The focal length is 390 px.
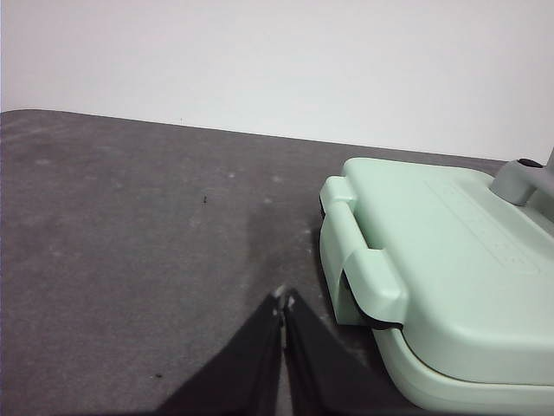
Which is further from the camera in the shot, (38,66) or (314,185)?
(38,66)

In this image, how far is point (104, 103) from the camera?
0.680 meters

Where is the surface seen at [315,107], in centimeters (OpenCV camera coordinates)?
(5.8, -18.4, 71.4)

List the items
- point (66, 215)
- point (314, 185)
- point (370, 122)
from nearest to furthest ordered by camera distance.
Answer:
1. point (66, 215)
2. point (314, 185)
3. point (370, 122)

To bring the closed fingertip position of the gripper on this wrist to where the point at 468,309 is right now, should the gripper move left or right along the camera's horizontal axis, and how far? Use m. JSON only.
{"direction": "right", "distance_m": 0.099}

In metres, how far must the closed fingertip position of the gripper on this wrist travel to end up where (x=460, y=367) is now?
0.133

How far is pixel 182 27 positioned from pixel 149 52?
69 mm

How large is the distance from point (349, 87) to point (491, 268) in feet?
1.692

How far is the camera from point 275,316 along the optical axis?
10.0cm

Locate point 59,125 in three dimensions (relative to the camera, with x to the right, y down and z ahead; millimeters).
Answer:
(-350, -130, 617)

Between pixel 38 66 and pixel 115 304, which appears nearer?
pixel 115 304

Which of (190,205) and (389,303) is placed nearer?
(389,303)

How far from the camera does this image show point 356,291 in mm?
253

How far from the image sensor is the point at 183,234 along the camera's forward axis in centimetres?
39.5

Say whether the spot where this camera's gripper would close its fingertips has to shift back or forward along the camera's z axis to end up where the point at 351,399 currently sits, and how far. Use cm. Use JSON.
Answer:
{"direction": "back", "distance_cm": 5.6}

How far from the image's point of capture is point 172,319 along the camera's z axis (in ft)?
0.960

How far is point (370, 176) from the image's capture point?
367mm

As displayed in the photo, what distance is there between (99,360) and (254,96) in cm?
53.7

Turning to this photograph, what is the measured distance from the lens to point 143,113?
0.692 m

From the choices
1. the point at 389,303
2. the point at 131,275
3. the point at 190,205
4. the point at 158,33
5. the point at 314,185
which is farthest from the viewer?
the point at 158,33

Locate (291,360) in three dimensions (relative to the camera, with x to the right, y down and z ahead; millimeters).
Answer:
(2, 40, 105)

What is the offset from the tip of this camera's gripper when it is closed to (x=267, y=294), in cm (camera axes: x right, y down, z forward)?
(-1.5, 4.3, 20.9)

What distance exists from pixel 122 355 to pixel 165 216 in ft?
0.609

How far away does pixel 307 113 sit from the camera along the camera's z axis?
0.718 m

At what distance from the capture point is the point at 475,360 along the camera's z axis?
0.202 m

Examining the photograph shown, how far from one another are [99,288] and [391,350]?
0.731ft

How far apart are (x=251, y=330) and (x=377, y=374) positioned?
0.697 ft
